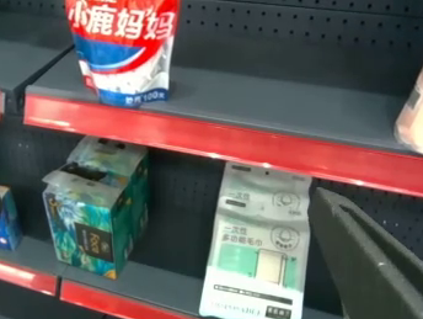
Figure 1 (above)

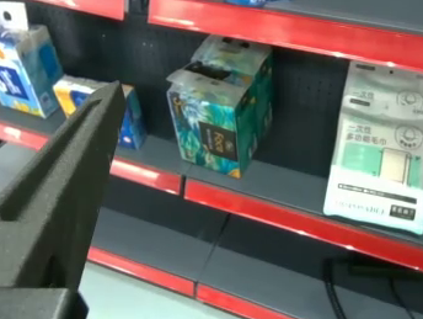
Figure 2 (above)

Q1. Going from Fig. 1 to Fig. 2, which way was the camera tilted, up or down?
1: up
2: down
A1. 2

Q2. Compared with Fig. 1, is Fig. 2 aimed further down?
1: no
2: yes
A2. 2

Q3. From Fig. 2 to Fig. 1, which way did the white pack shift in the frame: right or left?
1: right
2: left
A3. 2

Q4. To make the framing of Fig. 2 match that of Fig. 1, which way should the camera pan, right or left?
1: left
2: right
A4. 2

